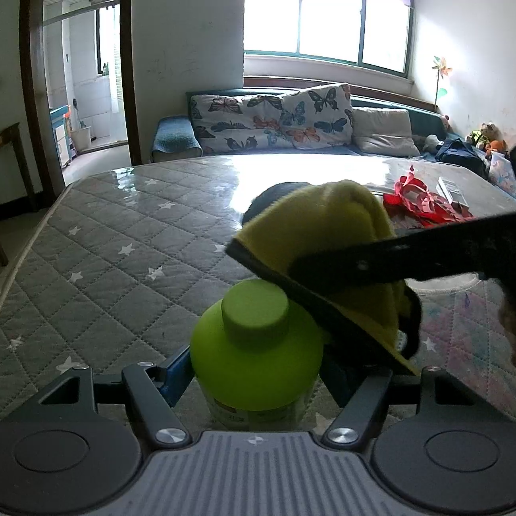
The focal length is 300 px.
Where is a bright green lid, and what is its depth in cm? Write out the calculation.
Pixel: (255, 309)
Opposite edges: (221, 311), (288, 313)
Span in the image = √((288 − 221)² + (313 − 311)²) = 67 px
Actual span ≈ 2.5 cm
Distance = focal length × actual span / span in the image = 300 × 2.5 / 67 = 11.2 cm
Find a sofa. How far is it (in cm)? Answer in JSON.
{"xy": [274, 119], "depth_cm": 170.7}
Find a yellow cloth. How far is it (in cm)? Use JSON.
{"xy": [319, 226], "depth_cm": 14.0}
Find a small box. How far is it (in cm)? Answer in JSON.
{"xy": [450, 191], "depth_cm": 54.5}
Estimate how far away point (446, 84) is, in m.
1.956
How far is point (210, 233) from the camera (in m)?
0.383
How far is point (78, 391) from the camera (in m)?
0.074
